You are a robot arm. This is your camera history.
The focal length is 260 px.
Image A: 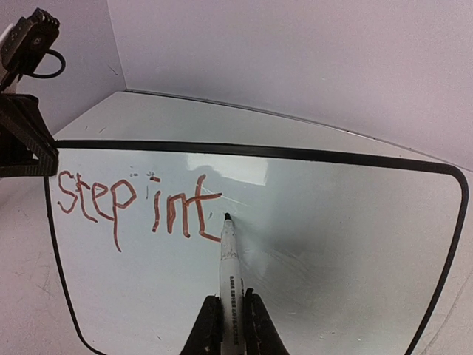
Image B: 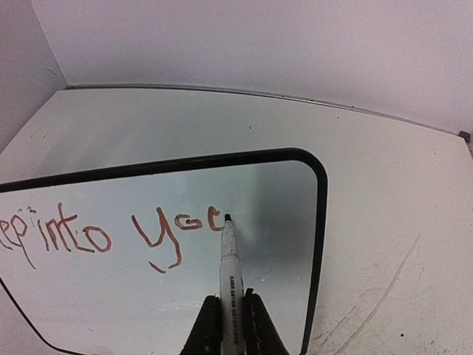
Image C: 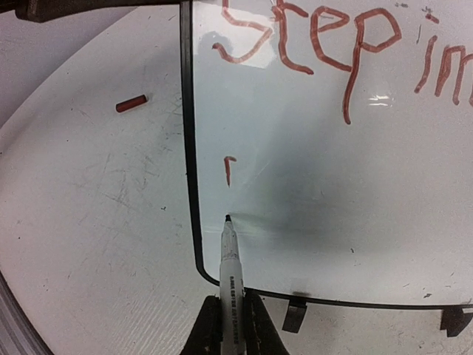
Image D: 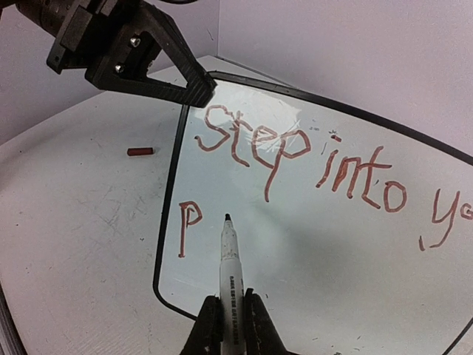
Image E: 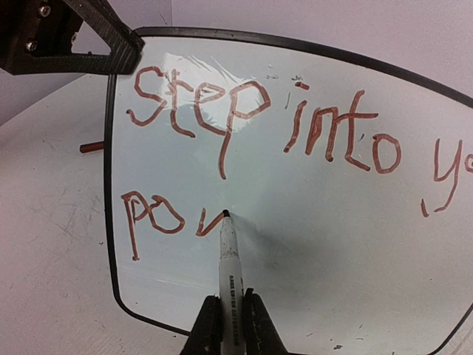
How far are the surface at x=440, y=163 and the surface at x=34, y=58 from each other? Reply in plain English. Straight-line distance, the surface at x=440, y=163 to the surface at x=34, y=58: 0.229 m.
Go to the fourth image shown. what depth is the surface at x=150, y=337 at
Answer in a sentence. Judging by eye, the surface at x=150, y=337 is 0.215 m from the camera.
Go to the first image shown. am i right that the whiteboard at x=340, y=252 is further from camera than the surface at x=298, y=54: No
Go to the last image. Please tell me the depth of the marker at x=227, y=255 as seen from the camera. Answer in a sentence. Looking through the camera, the marker at x=227, y=255 is about 0.104 m away.
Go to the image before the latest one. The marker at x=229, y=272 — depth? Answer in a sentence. Along the camera's viewing axis, the marker at x=229, y=272 is 0.100 m out.
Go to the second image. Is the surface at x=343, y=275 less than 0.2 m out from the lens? No
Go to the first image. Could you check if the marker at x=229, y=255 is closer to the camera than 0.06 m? No
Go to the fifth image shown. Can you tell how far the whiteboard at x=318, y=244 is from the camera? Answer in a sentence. The photo places the whiteboard at x=318, y=244 at a depth of 0.131 m.
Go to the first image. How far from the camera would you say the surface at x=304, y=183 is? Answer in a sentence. From the lens, the surface at x=304, y=183 is about 0.134 m away.
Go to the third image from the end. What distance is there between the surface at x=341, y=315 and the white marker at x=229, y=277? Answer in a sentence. The real-world distance between the surface at x=341, y=315 and the white marker at x=229, y=277 is approximately 0.145 m.
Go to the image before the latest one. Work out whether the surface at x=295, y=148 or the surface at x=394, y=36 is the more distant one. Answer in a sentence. Of the two, the surface at x=295, y=148 and the surface at x=394, y=36, the farther is the surface at x=394, y=36.
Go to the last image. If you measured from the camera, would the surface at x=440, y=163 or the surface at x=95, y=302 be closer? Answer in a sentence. Looking at the surface at x=440, y=163 and the surface at x=95, y=302, the camera sits closer to the surface at x=440, y=163.
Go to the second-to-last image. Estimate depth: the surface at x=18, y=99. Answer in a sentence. The surface at x=18, y=99 lies at roughly 0.412 m from the camera.
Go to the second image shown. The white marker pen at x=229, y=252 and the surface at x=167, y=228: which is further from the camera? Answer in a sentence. When the white marker pen at x=229, y=252 and the surface at x=167, y=228 are compared by camera distance, the farther is the surface at x=167, y=228.
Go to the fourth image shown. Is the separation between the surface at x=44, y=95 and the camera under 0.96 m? Yes
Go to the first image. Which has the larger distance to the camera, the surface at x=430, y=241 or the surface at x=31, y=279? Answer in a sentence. Of the pair the surface at x=430, y=241 and the surface at x=31, y=279, the one farther out is the surface at x=31, y=279.
